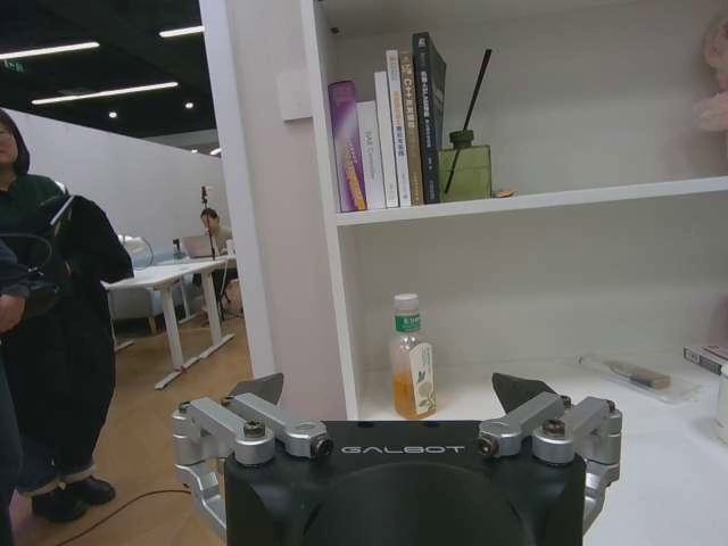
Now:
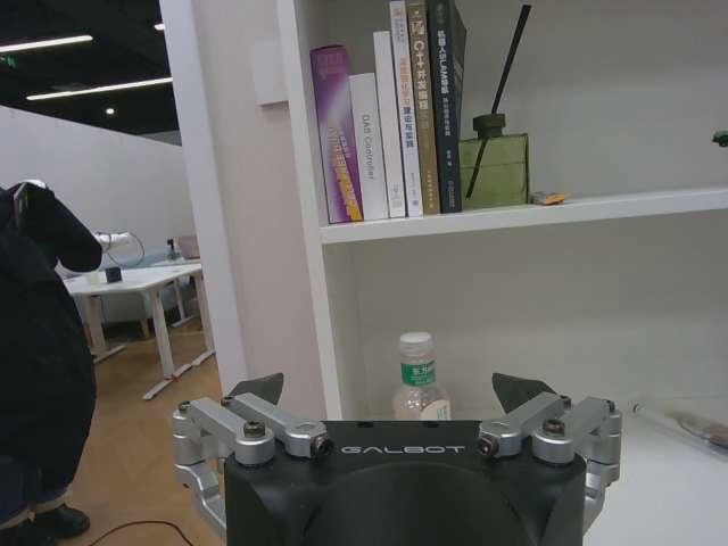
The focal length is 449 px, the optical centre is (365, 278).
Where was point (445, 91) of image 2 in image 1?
[427, 115]
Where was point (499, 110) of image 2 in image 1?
[469, 128]
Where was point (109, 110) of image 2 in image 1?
[112, 114]
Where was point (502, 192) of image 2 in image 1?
[471, 189]
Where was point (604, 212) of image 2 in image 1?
[539, 202]
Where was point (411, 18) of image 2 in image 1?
[401, 62]
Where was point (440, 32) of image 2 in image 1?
[423, 72]
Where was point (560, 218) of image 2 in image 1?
[508, 207]
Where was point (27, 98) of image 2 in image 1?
[33, 102]
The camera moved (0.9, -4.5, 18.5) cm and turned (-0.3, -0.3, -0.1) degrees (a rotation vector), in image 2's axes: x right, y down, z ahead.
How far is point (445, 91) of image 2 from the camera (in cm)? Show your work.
Same point in image 1: (427, 115)
Lens distortion: small
Corrected for the turn = (427, 115) rotated by (0.3, 0.3, 0.1) degrees = (430, 112)
Shift in y = 112 − 91 = 21 px
Pixels from centre = 112 − 278 = -166 px
Depth = (focal length × move down − pixels from centre × move ahead) / shift = (449 × (-4.5) − (-166) × 18.5) / 21 = (-2020.5 − (-3071)) / 21 = 1050.5 / 21 = 50.0 cm
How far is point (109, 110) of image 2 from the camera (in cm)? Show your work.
Same point in image 1: (112, 114)
Lens distortion: small
Corrected for the turn = (112, 114) rotated by (0.3, 0.3, 0.1) degrees = (115, 111)
Shift in x = 115 − 109 = 6 px, too small to triangulate
Estimated depth ≈ 561.4 cm
